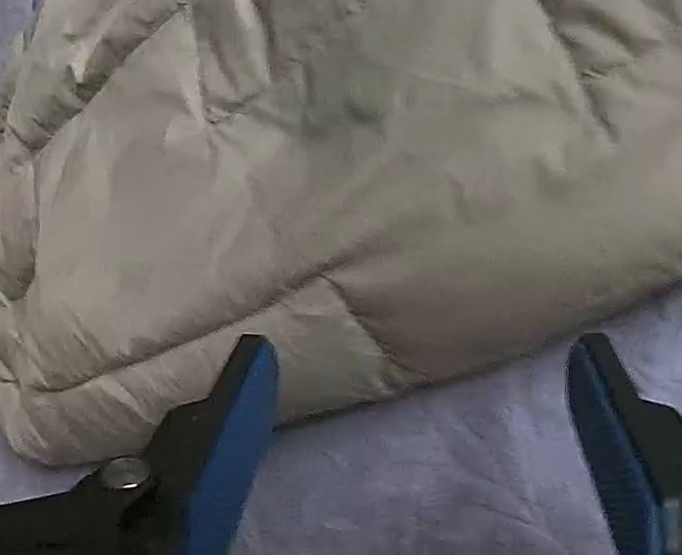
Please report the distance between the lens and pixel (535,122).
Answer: 137 millimeters
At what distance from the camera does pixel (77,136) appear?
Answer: 278 millimeters
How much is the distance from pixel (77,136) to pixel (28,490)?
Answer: 245 millimeters
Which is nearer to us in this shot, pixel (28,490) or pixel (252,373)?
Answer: pixel (252,373)
